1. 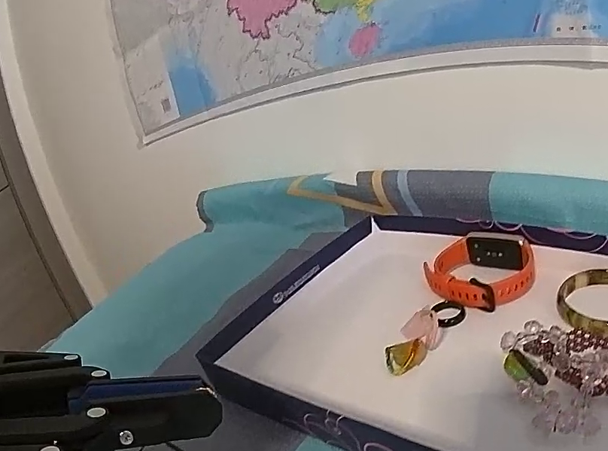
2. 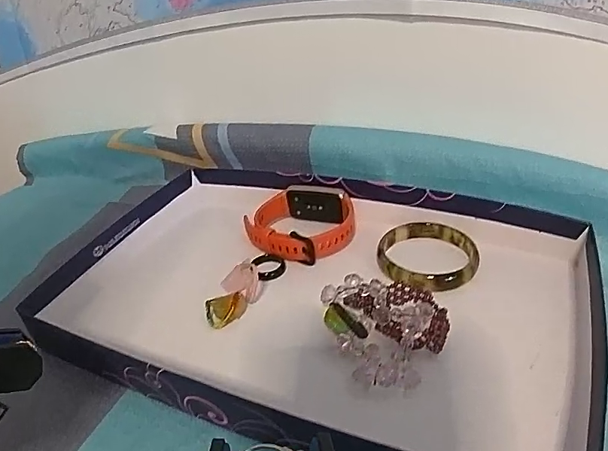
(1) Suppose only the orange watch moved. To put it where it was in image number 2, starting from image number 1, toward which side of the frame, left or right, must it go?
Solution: left
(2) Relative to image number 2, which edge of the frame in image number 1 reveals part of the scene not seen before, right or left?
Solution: left
